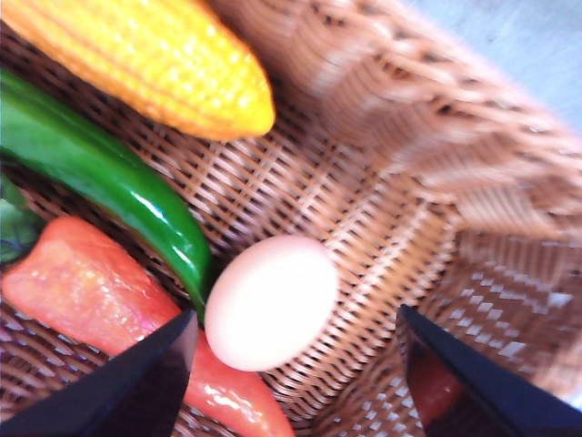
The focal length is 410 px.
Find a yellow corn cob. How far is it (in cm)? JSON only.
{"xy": [155, 58], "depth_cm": 12.6}
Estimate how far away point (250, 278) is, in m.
0.152
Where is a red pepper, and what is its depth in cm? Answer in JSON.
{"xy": [99, 296], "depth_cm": 15.8}
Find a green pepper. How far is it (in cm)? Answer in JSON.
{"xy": [109, 191], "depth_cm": 15.3}
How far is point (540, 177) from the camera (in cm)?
12.5
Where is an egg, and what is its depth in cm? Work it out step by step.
Location: (271, 303)
Opposite edges: (217, 356), (325, 248)
Size in the image = sqrt((325 - 217)^2 + (356 - 248)^2) = 153 px
Actual size: about 5.8 cm
Depth = focal length * actual size / size in the image = 410 * 5.8 / 153 = 15.5 cm
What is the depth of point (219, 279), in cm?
16.1
